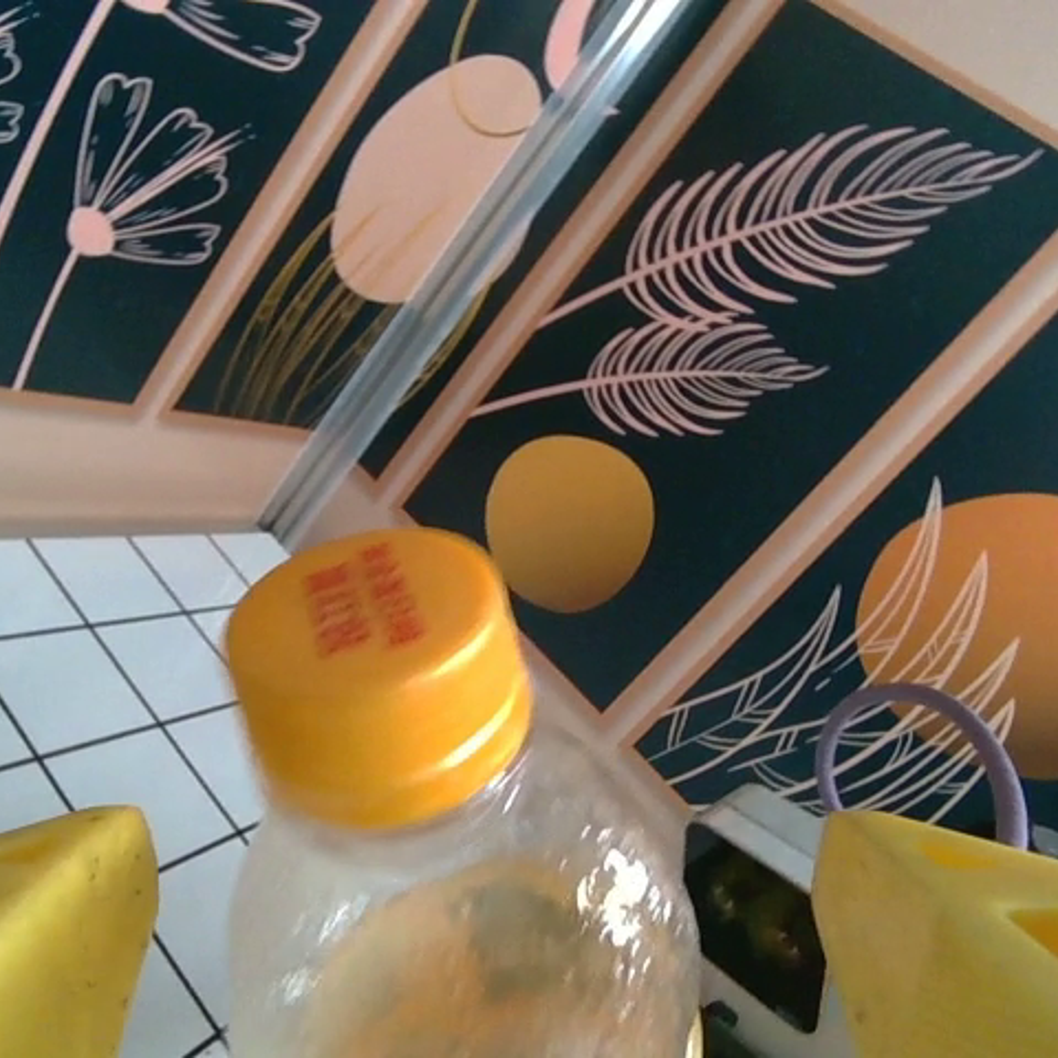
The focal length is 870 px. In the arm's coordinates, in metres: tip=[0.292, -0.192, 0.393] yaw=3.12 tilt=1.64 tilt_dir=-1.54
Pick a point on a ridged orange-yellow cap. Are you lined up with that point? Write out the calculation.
Ridged orange-yellow cap: at (380, 677)
Going straight down, the gripper lands at: (484, 851)
Offset right in the picture ≈ -0.022 m
Offset up in the picture ≈ -0.005 m (measured in the arm's xy plane; from this camera angle, the point appears above the landing spot)
Picture right, in the arm's axes = (cos(yaw), sin(yaw)) = (cos(3.12), sin(3.12)) = (-1.000, 0.022)
Picture up, in the arm's axes = (-sin(yaw), cos(yaw)) = (-0.022, -1.000)
Move = offset right × picture right + offset up × picture up = -0.022 × (-1.000, 0.022) + (-0.005) × (-0.022, -1.000) = (0.022, 0.005) m
Target = tip + move = (0.292, -0.192) + (0.022, 0.005) = (0.314, -0.187) m
Length of the move = √(0.022² + 0.005²) = 0.023 m
Lined up (within 0.02 m)? 0.023 ≥ 0.02, so no
